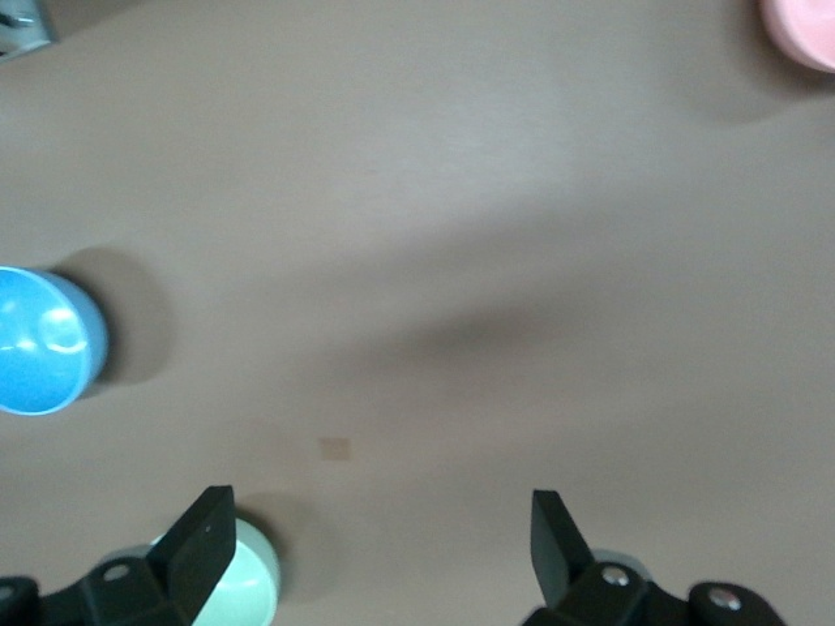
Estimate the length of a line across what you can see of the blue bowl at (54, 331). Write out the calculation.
True span ≈ 12.1 cm
Edges: (54, 275), (54, 411)
Apparent span = 411 - 275 = 136 px
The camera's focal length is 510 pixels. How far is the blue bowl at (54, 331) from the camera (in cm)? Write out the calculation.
Distance = focal length · true span / apparent span = 510 · 12.1 / 136 = 45.4 cm
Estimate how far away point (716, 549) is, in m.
0.474
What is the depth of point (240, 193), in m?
0.440
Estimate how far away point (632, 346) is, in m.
0.437
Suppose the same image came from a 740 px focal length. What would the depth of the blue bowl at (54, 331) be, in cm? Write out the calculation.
Distance = focal length · true span / apparent span = 740 · 12.1 / 136 = 65.8 cm
